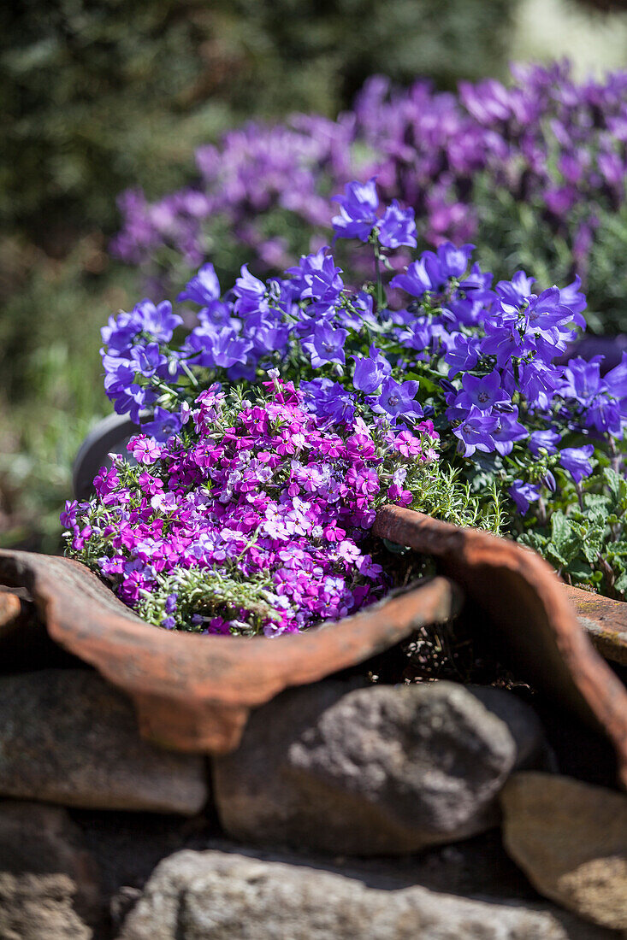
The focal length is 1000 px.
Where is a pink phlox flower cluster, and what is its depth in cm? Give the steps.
Pixel: (251, 514)
Edge pixels: (73, 544), (434, 451)
Size in the image = sqrt((434 - 73)^2 + (544 - 451)^2) = 373 px
Real size ≈ 21.2 cm
Depth = focal length * real size / size in the image = 1000 * 21.2 / 373 = 56.8 cm
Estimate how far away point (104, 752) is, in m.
0.50
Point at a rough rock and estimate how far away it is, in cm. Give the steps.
Pixel: (375, 766)
Edge pixels: (214, 789), (541, 741)
Size in the image = sqrt((541 - 214)^2 + (789 - 741)^2) = 331 px
Real size ≈ 16.1 cm
Depth = focal length * real size / size in the image = 1000 * 16.1 / 331 = 48.6 cm
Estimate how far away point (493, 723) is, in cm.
48.2
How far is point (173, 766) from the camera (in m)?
0.50
